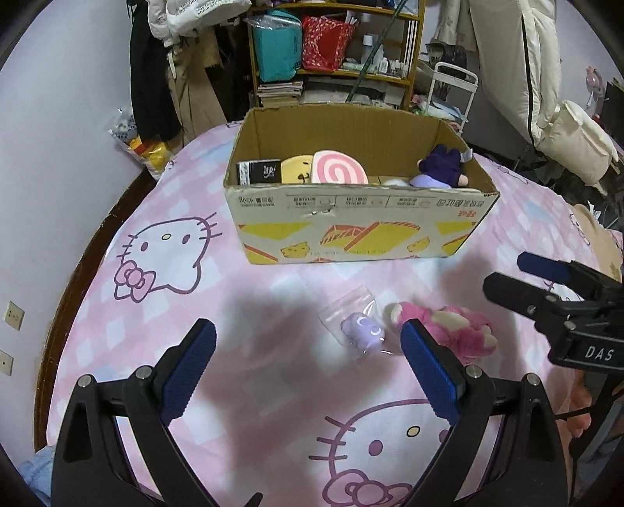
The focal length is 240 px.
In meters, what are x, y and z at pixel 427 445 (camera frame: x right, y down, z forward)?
(0.106, 0.172, 0.145)

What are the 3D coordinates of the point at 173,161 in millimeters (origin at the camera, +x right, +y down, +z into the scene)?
(-338, -232, 501)

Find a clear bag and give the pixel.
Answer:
(346,307)

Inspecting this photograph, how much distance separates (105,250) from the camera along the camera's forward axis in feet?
2.65

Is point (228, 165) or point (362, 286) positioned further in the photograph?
point (362, 286)

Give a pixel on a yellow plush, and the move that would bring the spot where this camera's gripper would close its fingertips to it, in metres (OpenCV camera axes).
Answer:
[297, 171], offset (-0.013, -0.127, 0.127)

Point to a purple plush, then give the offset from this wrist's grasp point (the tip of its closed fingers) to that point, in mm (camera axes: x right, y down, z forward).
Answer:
[440,167], offset (144, -129, 91)

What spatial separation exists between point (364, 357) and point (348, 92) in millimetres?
1060

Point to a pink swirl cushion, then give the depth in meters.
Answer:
(340, 171), 0.206 meters

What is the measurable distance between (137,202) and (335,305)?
119.9cm

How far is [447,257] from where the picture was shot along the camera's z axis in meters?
0.26

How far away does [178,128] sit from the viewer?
31.95 inches

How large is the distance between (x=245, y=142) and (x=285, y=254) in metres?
0.12

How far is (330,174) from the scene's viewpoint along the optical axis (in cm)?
20.3

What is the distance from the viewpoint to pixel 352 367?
19.2 centimetres

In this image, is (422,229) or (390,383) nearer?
(390,383)

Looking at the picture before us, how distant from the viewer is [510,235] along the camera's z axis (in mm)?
282

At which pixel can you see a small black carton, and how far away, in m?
(260, 172), 0.194 m

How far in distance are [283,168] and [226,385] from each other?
23.4cm

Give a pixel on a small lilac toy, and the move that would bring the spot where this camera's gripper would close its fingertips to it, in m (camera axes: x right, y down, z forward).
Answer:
(362, 330), offset (0.049, 0.034, 0.077)

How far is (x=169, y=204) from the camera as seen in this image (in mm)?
323

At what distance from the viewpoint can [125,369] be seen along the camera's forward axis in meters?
0.18

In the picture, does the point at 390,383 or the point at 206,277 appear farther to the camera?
the point at 206,277
